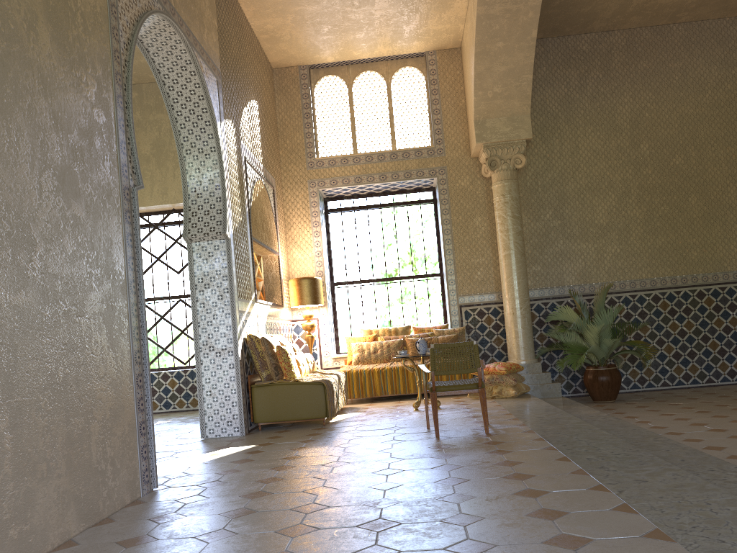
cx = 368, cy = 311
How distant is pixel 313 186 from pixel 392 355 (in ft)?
14.7

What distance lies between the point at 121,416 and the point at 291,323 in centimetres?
897

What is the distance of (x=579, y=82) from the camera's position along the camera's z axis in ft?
48.4

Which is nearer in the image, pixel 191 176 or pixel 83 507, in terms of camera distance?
pixel 83 507

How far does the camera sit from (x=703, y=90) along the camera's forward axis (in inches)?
573

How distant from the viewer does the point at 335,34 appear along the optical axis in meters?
13.8

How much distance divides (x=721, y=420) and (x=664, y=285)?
526 centimetres

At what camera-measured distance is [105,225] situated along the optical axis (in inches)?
234

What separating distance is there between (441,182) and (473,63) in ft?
9.13

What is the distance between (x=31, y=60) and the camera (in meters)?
4.94

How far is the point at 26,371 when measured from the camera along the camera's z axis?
453 cm

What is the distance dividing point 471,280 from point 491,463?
873 cm

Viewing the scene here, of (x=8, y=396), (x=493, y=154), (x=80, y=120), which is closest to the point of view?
(x=8, y=396)

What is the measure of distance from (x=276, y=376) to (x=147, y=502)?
4.62 m

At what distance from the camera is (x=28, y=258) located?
4674mm

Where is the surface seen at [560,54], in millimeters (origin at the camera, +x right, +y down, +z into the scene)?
(4460, -5991, 14818)

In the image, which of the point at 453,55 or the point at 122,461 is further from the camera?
the point at 453,55

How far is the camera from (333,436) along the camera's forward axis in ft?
29.8

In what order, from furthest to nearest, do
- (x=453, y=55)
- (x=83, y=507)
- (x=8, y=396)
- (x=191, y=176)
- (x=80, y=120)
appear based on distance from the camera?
(x=453, y=55), (x=191, y=176), (x=80, y=120), (x=83, y=507), (x=8, y=396)

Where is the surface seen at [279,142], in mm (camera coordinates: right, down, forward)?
(-2117, -4046, 15180)

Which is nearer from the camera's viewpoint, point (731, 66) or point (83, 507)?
point (83, 507)

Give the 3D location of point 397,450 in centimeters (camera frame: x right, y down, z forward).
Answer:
(35, 164, 756)

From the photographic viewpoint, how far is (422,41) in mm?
14496
